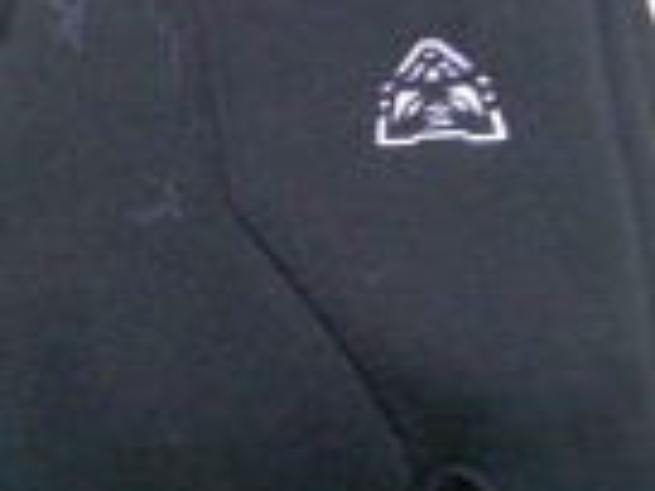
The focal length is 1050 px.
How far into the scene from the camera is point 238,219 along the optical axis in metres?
0.119

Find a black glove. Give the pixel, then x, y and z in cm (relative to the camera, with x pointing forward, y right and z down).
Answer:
[329, 344], at (11.5, 0.0, 1.1)

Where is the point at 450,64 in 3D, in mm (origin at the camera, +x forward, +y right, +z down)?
(122, 14, -21)

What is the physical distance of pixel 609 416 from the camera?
113 millimetres

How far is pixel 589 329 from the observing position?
115 millimetres

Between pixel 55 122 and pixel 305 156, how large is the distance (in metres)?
0.032

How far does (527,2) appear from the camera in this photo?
0.405 feet

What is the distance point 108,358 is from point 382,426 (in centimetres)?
3.3

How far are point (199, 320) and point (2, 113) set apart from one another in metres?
0.037

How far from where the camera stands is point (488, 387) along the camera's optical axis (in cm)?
11.3

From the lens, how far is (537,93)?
12.1 cm

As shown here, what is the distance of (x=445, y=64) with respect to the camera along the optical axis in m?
0.122

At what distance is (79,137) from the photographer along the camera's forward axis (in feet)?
0.412

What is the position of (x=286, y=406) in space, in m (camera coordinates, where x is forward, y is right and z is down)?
(0.114, -0.005, 0.018)

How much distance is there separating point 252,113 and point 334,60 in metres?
0.011
